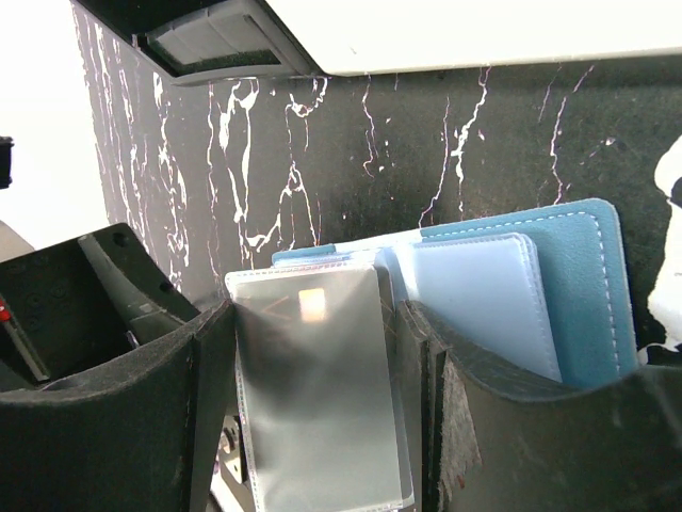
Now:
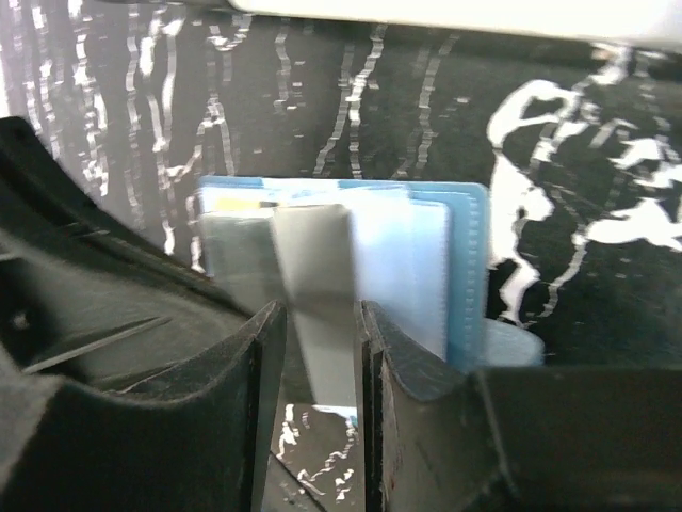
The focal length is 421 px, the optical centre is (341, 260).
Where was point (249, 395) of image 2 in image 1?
on the gripper
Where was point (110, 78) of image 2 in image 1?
[190, 155]
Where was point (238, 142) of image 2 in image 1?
[320, 208]
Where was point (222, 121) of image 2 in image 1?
[301, 187]
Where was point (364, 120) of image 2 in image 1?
[471, 175]
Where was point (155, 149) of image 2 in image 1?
[235, 220]
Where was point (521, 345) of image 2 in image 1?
out of view
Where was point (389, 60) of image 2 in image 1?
[500, 106]
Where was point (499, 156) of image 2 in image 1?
[673, 207]
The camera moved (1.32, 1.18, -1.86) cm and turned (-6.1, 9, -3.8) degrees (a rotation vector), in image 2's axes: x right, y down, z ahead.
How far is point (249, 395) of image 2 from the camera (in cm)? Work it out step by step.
Same point in image 1: it moves with the camera, so can't triangulate
Estimated depth ≈ 8.2 cm
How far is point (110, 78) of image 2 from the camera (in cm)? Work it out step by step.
Same point in image 1: (190, 155)
Lens distortion: small
With the camera's turn undone = (190, 155) rotated by (6.1, -9, 3.8) degrees = (113, 83)
Shift in y = 83 - 78 = 5 px, too small to triangulate
Estimated depth ≈ 27.3 cm
